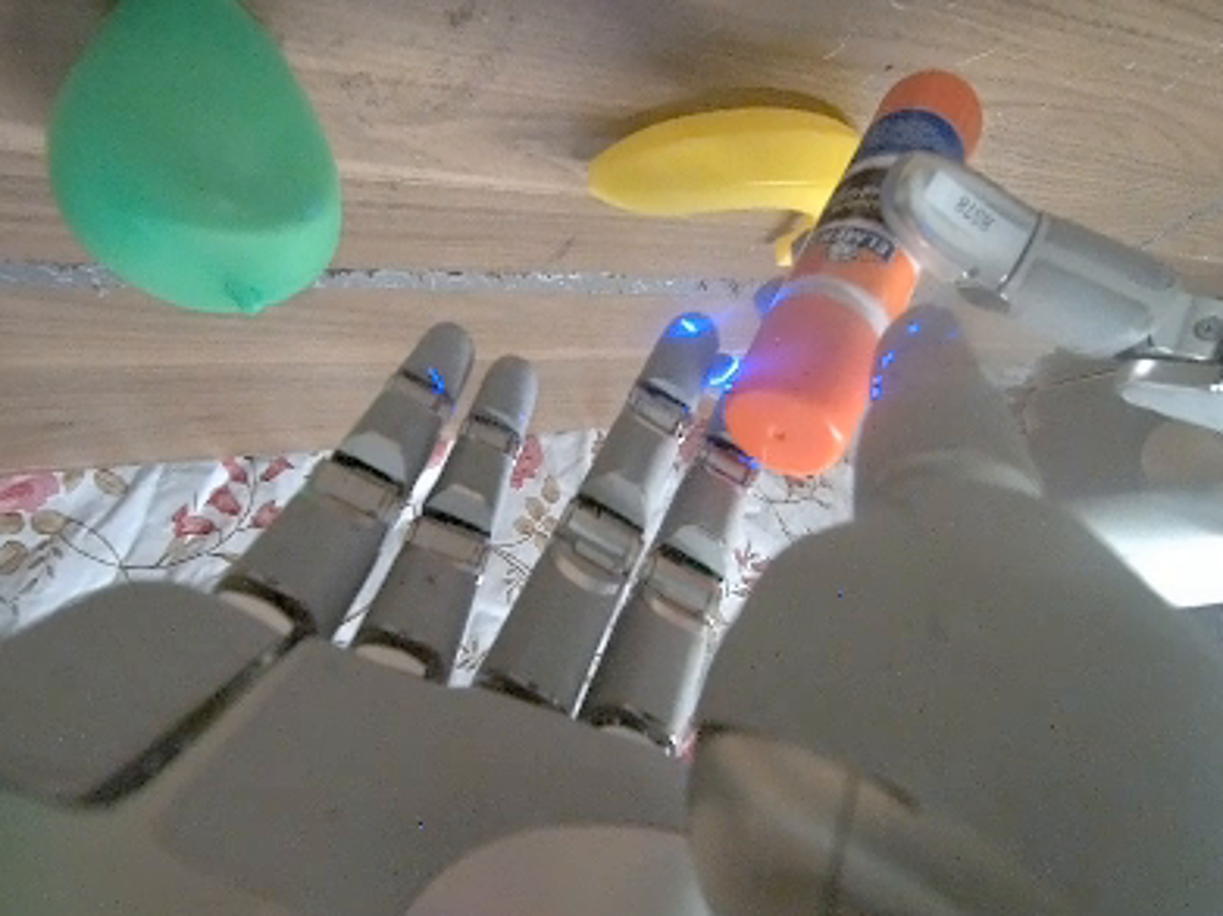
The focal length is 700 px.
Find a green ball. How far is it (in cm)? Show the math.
Pixel: (189, 154)
Edges: (64, 217), (305, 97)
Span in the image = √((305 − 64)² + (217 − 97)²) = 269 px
Real span ≈ 6.6 cm
Depth = focal length × real span / span in the image = 700 × 6.6 / 269 = 17.2 cm
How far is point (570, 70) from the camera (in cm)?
24.9
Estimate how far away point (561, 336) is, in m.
0.465
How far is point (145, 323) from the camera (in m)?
0.340
